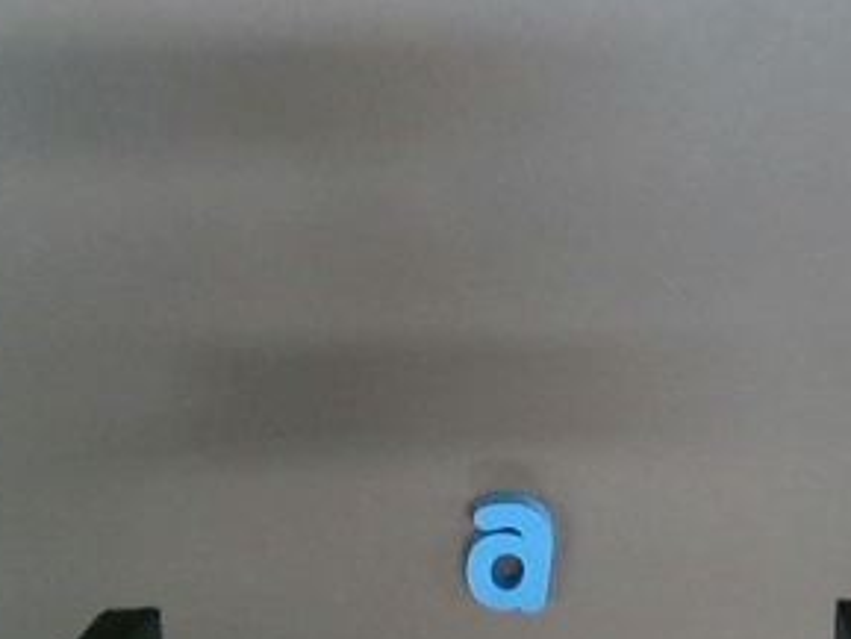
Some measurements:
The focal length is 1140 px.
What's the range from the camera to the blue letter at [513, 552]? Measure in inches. 13
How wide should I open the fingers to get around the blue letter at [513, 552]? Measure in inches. 1
